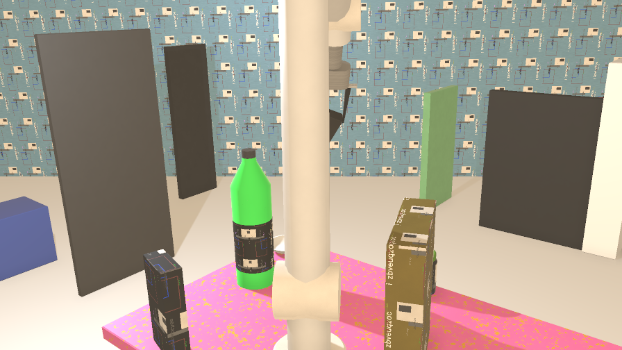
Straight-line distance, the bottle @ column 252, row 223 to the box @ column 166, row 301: 28.5 cm.
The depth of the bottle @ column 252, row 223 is 113.9 cm.
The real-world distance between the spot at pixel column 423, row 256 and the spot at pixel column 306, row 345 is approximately 26.4 cm.
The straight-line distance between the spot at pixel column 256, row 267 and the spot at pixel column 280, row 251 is 16.3 cm.
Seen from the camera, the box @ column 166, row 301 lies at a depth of 90.5 cm.
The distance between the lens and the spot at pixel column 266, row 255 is 117.3 cm.
